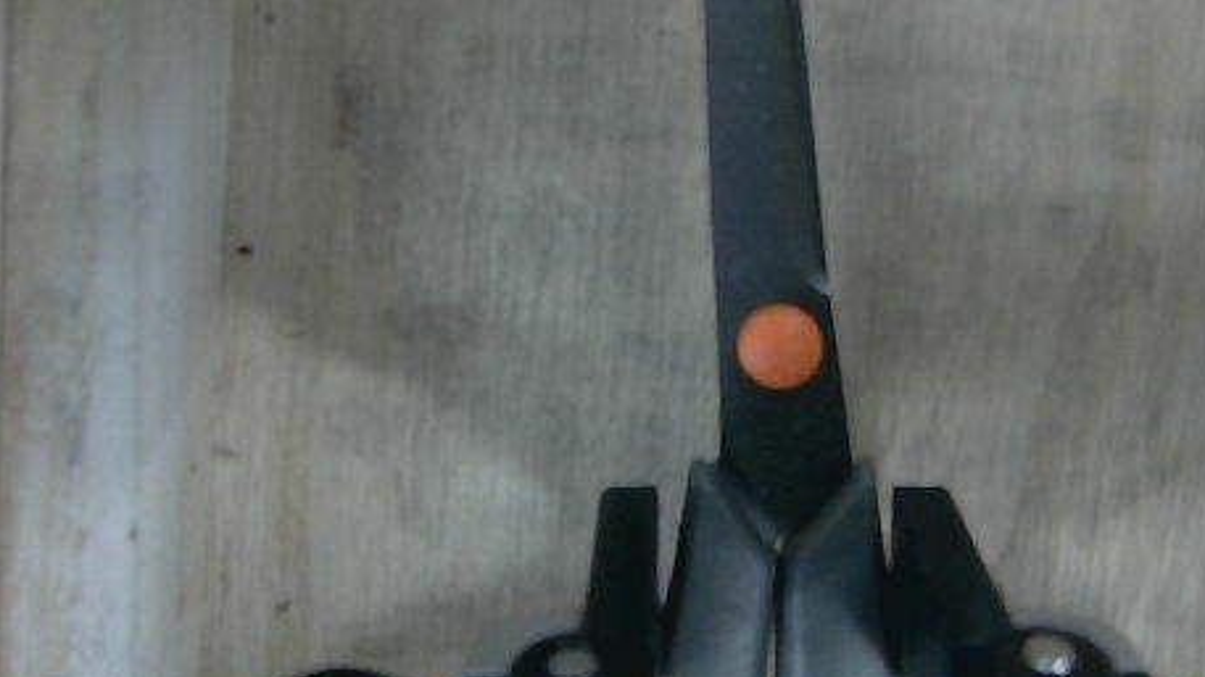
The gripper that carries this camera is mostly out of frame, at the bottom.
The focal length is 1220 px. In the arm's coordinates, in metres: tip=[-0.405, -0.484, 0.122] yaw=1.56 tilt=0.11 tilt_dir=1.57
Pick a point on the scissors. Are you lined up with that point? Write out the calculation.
Scissors: at (758, 104)
Spot straight below the gripper: (773, 648)
Offset right in the picture ~ -0.004 m
Offset up in the picture ~ 0.072 m
Picture right, in the arm's axes = (cos(yaw), sin(yaw)) = (cos(1.56), sin(1.56)) = (0.011, 1.000)
Picture up, in the arm's axes = (-sin(yaw), cos(yaw)) = (-1.000, 0.011)
Move = offset right * picture right + offset up * picture up = -0.004 * (0.011, 1.000) + 0.072 * (-1.000, 0.011) = (-0.072, -0.003) m
New position = tip + move = (-0.405, -0.484) + (-0.072, -0.003) = (-0.477, -0.487) m
Distance to move = sqrt((-0.072)**2 + (-0.003)**2) = 0.072 m
Lined up (within 0.02 m)? 0.072 >= 0.02, so no
